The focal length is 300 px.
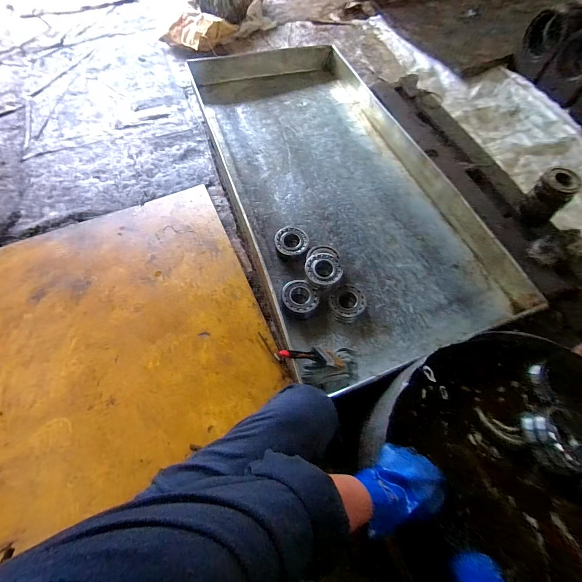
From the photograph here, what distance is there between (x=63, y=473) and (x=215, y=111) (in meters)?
1.369

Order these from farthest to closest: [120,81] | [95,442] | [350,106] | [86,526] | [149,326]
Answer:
1. [120,81]
2. [350,106]
3. [149,326]
4. [95,442]
5. [86,526]

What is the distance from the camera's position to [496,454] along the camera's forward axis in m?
0.568

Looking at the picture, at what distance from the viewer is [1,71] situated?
156.0cm

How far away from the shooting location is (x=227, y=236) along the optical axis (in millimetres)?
1142

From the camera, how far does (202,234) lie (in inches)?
45.40

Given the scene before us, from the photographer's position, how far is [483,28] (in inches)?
73.87

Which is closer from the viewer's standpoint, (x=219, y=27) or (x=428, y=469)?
(x=428, y=469)

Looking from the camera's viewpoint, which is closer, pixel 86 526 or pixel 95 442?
pixel 86 526

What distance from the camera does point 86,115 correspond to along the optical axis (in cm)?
144.8

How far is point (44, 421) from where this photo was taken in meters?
0.874

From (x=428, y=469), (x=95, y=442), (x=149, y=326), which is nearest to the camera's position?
(x=428, y=469)

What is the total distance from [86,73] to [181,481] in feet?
6.661

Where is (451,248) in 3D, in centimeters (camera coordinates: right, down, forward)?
(52.6, -14.0, 97.1)

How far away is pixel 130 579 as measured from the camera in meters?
0.137

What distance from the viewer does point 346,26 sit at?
1.828 m

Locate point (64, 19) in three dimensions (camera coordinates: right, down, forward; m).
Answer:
(-1.369, -1.641, 1.801)

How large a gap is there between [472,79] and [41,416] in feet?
7.659

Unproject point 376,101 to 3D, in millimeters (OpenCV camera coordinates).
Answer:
(348, -768, 1204)

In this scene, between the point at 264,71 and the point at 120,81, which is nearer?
the point at 264,71

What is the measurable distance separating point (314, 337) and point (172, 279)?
1.864ft

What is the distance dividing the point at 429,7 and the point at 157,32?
5.793ft

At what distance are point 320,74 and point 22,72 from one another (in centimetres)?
156.2
